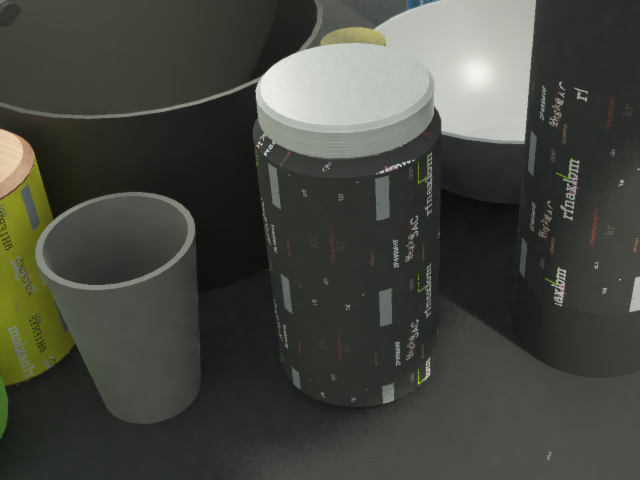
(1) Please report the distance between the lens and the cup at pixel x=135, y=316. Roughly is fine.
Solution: It's roughly 397 mm from the lens.
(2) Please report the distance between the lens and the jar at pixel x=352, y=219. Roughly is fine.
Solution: It's roughly 373 mm from the lens.
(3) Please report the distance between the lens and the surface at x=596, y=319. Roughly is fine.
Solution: It's roughly 430 mm from the lens.
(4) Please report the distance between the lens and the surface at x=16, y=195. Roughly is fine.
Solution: It's roughly 421 mm from the lens.
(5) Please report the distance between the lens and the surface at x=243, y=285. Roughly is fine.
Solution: It's roughly 522 mm from the lens.
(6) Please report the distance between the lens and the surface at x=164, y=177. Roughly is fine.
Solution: It's roughly 468 mm from the lens.
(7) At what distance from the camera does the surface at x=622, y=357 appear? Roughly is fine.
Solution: Estimated at 444 mm.
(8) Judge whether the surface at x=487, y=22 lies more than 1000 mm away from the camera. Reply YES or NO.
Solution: NO
